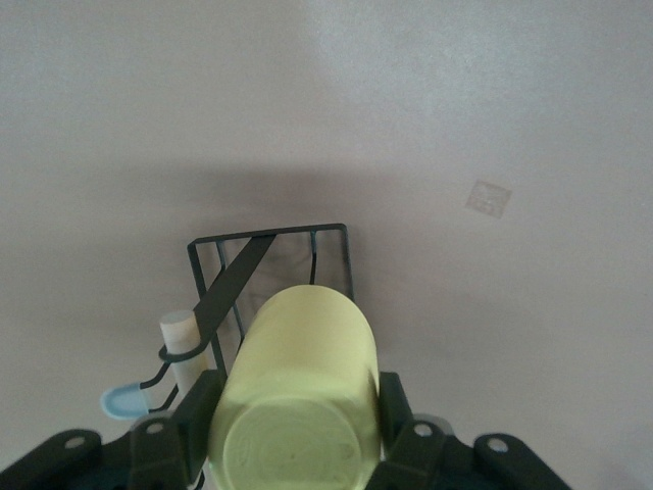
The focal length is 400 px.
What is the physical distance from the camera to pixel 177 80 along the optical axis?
11.60 inches

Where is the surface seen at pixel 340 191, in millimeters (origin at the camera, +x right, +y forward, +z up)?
(9, 312, 43)

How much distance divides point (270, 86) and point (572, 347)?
33.1cm

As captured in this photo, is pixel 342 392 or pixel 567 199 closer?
pixel 342 392

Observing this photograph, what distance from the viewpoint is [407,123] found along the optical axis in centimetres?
29.3

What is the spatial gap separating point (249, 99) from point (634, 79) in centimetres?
27.4

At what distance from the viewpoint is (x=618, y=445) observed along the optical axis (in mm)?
367

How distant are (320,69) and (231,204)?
12.5cm

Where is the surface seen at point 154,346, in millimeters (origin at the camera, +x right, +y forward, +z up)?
(-164, 370, -94)

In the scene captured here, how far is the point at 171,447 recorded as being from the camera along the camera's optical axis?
0.10 metres

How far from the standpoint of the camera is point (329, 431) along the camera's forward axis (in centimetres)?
12.4

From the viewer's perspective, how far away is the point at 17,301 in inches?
14.38

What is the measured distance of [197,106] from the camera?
30.0 cm

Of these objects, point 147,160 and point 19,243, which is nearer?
point 147,160

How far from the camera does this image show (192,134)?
1.005 feet

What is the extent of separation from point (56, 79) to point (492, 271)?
0.38 m

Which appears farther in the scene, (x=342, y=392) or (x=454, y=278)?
(x=454, y=278)

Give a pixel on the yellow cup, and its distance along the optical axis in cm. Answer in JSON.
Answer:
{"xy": [299, 392], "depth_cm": 12.3}
